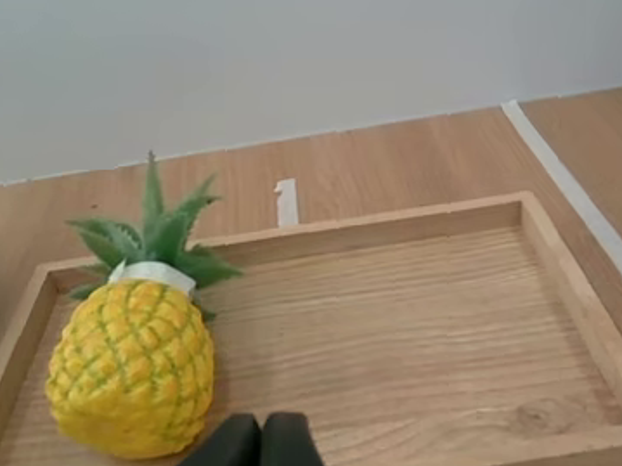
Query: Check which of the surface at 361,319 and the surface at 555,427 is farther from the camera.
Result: Probably the surface at 361,319.
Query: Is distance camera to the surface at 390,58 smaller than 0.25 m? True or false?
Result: False
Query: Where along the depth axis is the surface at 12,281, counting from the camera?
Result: I'd say 0.393 m.
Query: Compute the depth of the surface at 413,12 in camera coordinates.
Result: The camera is 0.446 m from the surface at 413,12.
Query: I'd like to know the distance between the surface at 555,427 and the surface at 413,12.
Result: Approximately 0.299 m.
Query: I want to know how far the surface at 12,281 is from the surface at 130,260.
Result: Approximately 0.147 m.
